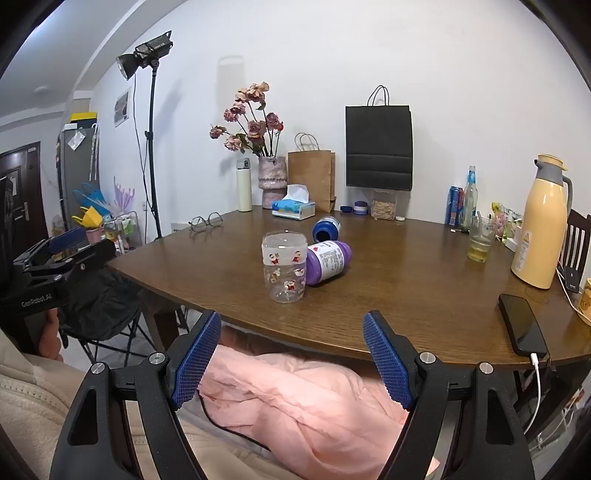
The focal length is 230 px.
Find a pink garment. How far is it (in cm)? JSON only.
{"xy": [296, 406], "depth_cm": 20.1}
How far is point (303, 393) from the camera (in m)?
0.21
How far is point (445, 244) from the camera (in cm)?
55.4
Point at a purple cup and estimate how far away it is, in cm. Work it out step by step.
Position in the image: (327, 261)
Opposite edges: (328, 279), (329, 240)
Apparent size = sqrt((329 - 328)^2 + (279 - 240)^2) = 39 px
Actual size ≈ 6.6 cm
Depth = focal length * actual size / apparent size = 230 * 6.6 / 39 = 38.9 cm
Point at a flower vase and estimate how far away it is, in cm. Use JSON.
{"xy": [272, 181], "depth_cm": 94.9}
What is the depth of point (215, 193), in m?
1.24
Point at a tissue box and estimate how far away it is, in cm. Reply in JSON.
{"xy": [292, 212], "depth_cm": 80.2}
